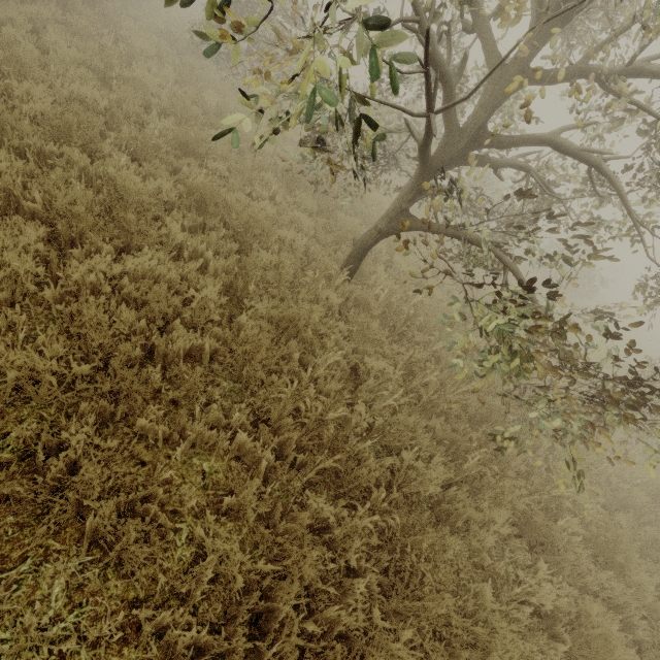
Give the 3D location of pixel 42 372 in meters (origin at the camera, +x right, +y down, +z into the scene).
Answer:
(-2.06, 0.31, 2.36)

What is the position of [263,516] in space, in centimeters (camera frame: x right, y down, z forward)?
(-59, 165, 293)

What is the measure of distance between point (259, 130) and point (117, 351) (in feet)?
28.4

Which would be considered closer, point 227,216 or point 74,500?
point 74,500

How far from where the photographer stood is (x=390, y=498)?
2895mm

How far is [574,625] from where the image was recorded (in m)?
3.48

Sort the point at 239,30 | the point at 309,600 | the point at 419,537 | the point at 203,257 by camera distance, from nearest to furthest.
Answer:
the point at 239,30
the point at 309,600
the point at 419,537
the point at 203,257

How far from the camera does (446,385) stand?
559cm

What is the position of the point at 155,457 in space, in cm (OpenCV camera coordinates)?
(-149, 108, 281)

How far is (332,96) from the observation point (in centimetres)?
123

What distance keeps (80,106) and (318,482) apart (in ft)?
21.5

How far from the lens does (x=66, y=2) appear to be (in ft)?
30.1

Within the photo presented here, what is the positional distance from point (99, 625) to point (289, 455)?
5.43ft

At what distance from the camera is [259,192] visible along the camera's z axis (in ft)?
22.9

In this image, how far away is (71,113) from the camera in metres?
4.52

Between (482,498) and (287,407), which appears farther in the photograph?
(482,498)

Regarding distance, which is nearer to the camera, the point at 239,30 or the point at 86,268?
the point at 239,30

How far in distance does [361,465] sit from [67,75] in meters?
7.80

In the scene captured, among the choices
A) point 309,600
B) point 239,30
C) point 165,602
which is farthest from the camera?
point 309,600

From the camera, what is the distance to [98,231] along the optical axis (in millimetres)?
4098

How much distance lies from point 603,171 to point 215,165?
248 inches

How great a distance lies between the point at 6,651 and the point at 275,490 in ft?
6.06
